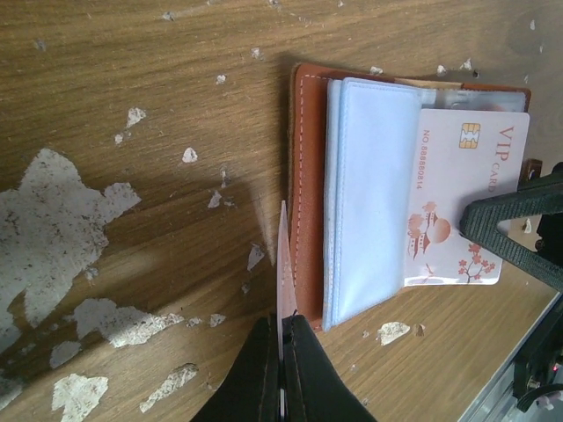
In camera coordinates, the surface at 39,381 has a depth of 89 millimeters.
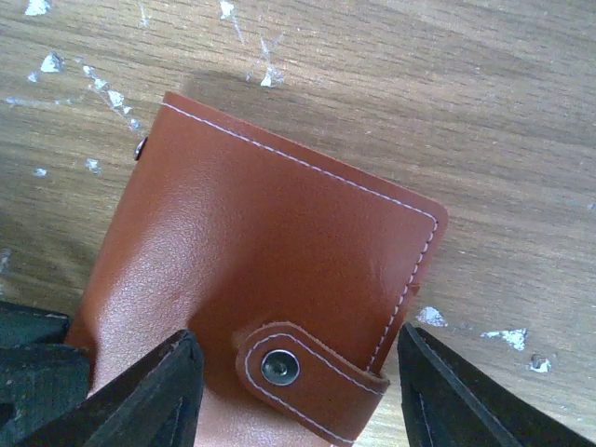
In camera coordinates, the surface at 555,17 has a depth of 95 millimeters.
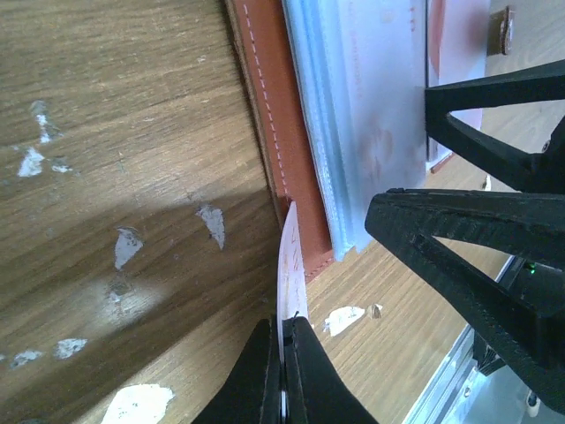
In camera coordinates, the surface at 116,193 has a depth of 78 millimeters.
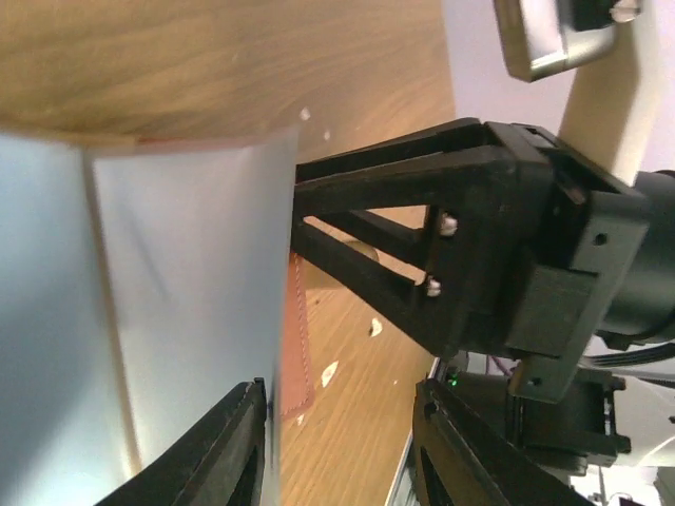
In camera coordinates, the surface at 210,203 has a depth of 129 millimeters.
